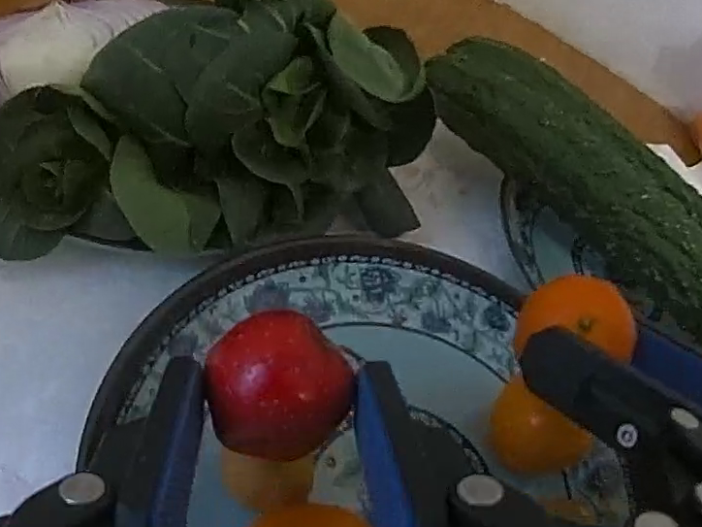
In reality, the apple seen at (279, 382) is 3.0 centimetres wide.
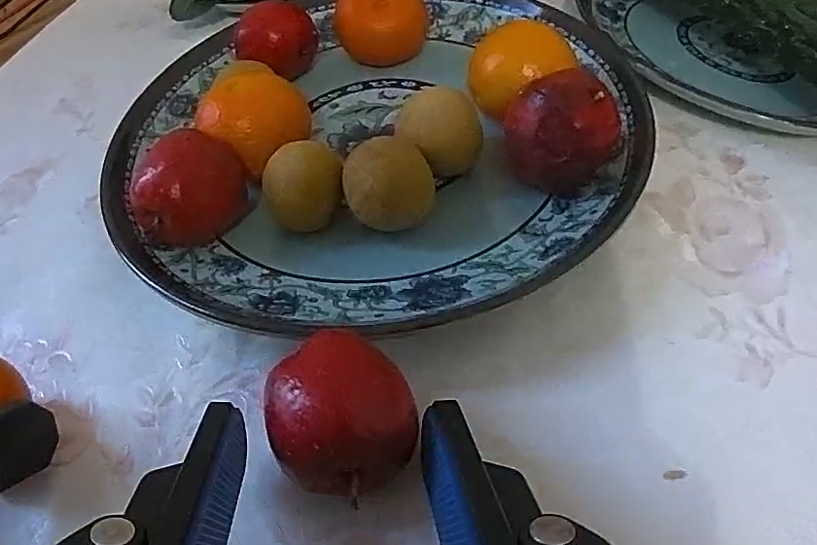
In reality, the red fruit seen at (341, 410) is 2.9 centimetres wide.
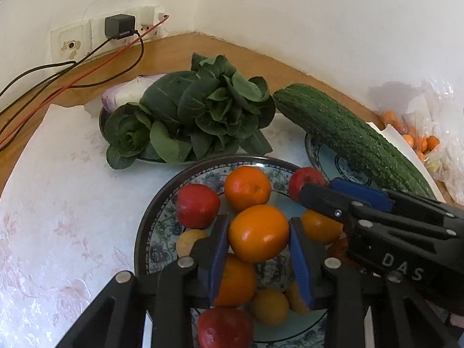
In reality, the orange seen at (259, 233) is 3.3 centimetres wide.
